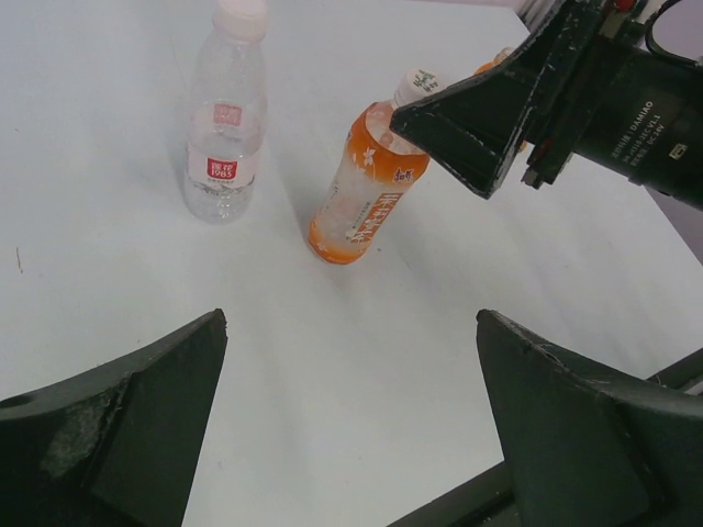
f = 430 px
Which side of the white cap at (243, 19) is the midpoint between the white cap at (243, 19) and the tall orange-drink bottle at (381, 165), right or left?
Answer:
Right
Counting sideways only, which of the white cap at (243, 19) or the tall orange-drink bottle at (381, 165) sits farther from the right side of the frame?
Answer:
The white cap
